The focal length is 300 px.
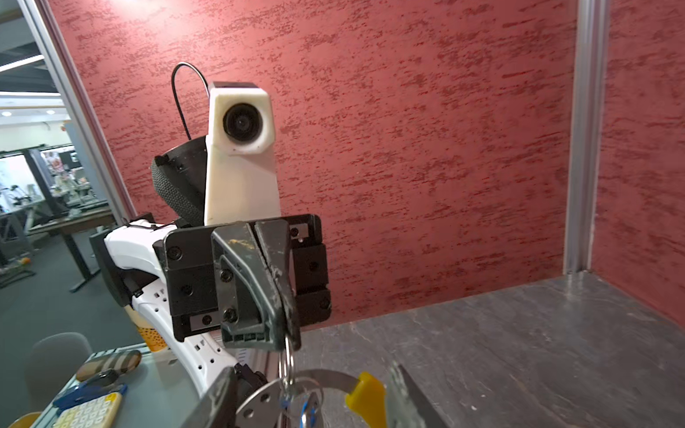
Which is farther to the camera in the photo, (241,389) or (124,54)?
(124,54)

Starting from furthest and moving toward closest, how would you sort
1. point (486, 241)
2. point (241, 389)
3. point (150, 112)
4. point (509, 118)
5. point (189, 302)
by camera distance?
point (486, 241) → point (509, 118) → point (150, 112) → point (241, 389) → point (189, 302)

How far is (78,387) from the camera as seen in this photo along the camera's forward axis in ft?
2.033

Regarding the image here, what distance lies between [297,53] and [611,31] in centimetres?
58.7

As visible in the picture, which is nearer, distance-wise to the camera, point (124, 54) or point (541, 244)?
point (124, 54)

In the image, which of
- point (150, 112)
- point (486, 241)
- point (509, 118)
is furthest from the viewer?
point (486, 241)

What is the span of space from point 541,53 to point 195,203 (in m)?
0.725

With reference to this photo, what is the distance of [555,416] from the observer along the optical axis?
479 mm

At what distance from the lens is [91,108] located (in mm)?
562

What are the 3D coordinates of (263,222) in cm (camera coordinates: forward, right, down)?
(17.1, -4.7, 0.5)

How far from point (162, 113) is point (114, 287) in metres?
0.351

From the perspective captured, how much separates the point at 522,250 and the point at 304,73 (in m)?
0.653

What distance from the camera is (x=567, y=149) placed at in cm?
72.1

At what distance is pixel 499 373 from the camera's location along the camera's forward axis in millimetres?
554

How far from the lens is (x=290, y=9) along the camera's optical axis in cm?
56.0

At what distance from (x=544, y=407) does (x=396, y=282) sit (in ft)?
1.151

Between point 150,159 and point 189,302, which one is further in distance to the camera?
point 150,159

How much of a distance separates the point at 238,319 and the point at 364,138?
546 millimetres

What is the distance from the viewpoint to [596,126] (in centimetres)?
67.9

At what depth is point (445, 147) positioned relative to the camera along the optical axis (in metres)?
0.684

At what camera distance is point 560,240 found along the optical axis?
0.794m

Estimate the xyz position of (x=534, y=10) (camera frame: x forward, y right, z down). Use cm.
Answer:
(62.1, 36.4, -36.8)

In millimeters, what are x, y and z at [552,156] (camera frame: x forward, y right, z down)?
(721, 460, -119)
